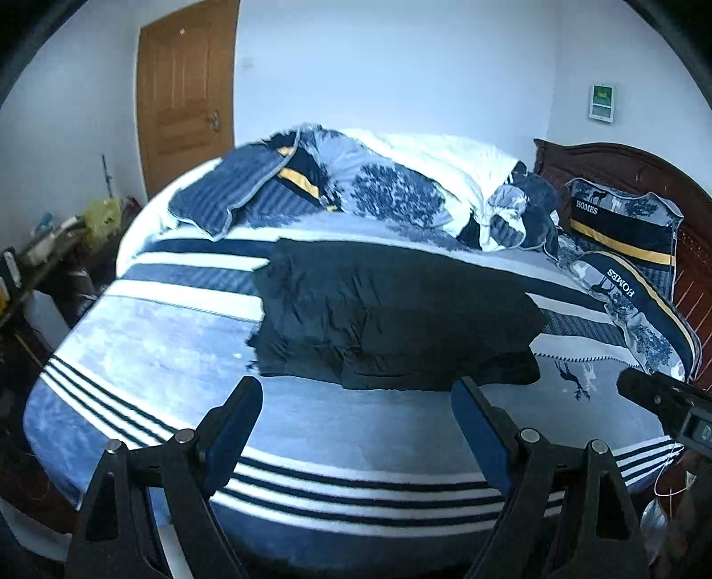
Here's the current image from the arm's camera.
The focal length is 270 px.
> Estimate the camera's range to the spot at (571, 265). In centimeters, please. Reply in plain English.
From the viewpoint of this photo, the spot at (571, 265) is 77.7 centimeters away.
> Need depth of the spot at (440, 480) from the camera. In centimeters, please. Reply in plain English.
The depth of the spot at (440, 480) is 29.1 centimeters.
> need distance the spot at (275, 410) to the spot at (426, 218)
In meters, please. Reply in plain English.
The straight-line distance between the spot at (275, 410) and the spot at (426, 218) is 0.761 meters.
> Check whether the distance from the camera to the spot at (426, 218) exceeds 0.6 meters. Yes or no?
Yes.
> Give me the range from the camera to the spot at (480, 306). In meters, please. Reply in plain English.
From the viewpoint of this photo, the spot at (480, 306) is 0.420 meters away.
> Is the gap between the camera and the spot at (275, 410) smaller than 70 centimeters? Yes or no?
Yes.
